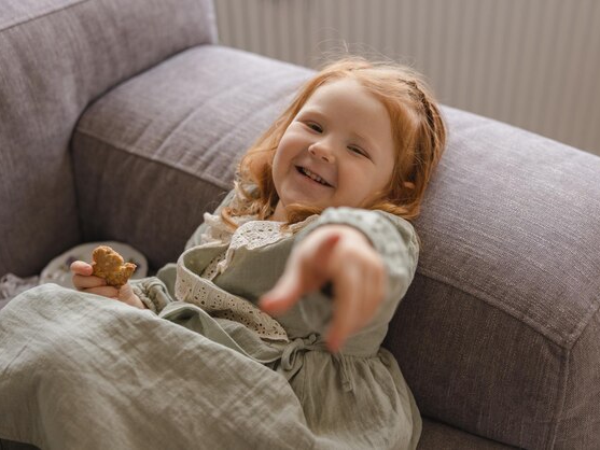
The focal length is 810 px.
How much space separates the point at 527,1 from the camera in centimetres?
199

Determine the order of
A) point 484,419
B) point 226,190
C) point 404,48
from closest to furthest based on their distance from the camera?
point 484,419 → point 226,190 → point 404,48

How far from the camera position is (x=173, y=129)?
1.40 m

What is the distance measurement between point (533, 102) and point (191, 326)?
1408 millimetres

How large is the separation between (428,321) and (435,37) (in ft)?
3.90

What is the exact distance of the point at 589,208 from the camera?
3.67 feet

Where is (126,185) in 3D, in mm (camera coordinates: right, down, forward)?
(-300, -68, 1412)

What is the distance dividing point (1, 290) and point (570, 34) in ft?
4.83

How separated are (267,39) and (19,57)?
93 cm

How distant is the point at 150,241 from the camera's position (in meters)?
1.41

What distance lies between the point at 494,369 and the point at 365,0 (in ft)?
4.17

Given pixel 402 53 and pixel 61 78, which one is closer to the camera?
pixel 61 78

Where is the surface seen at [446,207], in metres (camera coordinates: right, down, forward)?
(0.20, -0.02, 1.13)

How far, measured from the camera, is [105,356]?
37.0 inches

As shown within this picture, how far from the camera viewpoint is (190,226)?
1.35 m

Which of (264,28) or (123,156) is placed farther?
(264,28)

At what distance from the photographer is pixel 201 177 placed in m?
1.33

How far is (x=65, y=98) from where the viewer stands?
141cm

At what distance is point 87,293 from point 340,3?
130 cm

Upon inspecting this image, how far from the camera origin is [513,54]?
208 centimetres

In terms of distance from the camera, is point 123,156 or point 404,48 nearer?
point 123,156

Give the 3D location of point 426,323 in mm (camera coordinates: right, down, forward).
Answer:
(170, 133, 1091)

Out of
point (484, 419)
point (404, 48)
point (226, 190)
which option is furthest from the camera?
point (404, 48)
